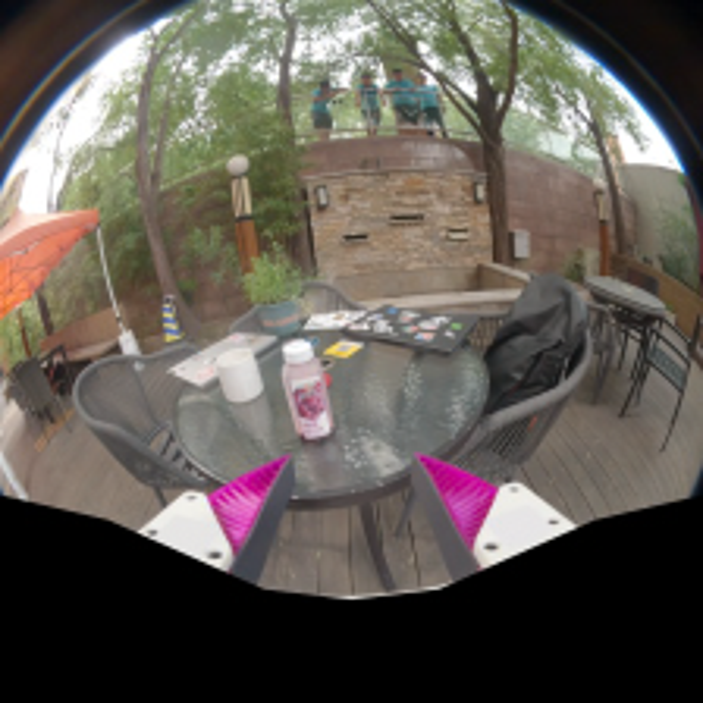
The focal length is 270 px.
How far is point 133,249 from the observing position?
2737mm

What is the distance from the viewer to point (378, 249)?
11.127 feet

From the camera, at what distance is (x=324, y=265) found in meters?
3.414

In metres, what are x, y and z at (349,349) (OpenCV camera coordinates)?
(-0.009, 0.000, 0.738)

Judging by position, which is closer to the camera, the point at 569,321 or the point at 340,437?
the point at 340,437

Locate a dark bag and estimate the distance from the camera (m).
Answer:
[528,340], 0.637 m

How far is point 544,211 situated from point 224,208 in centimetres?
487.2

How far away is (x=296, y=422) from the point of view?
0.422m

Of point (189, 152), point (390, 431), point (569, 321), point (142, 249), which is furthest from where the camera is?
point (142, 249)

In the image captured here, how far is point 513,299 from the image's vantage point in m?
2.001

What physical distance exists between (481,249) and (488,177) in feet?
3.758

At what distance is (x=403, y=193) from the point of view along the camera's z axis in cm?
311.2

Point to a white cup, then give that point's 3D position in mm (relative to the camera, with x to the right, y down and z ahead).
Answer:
(240, 371), at (-235, 45, 535)

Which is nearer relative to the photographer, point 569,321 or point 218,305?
point 569,321

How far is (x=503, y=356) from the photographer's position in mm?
710

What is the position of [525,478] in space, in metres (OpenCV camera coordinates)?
(0.806, 0.601, 0.982)

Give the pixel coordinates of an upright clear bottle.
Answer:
(305, 390)

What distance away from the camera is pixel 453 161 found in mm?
2988

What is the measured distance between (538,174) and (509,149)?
0.678 m

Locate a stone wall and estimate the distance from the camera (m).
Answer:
(403, 227), 3.296 m

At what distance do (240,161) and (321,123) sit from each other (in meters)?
1.550

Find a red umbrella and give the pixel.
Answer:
[39, 252]
